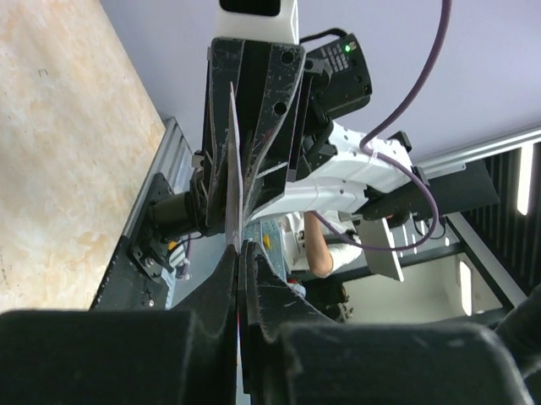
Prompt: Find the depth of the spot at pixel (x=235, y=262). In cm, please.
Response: About 12.1 centimetres

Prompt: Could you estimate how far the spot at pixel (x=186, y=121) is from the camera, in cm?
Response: About 77.9 centimetres

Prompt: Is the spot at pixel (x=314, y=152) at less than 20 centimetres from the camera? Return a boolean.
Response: False

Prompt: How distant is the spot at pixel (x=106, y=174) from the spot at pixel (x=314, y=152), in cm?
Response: About 26.4 centimetres

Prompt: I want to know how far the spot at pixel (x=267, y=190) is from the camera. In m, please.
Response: About 0.258 metres

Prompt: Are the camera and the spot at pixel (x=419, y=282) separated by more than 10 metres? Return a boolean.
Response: False

